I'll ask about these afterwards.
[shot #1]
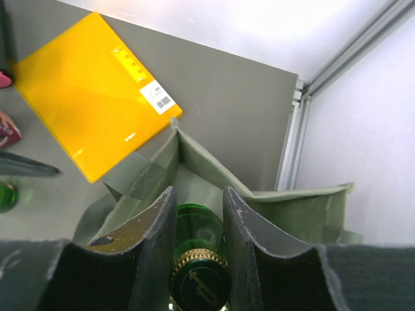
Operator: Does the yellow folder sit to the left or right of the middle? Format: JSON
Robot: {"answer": "left"}
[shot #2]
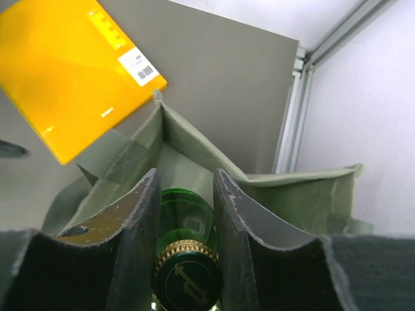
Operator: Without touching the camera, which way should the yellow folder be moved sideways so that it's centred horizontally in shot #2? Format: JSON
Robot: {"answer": "right"}
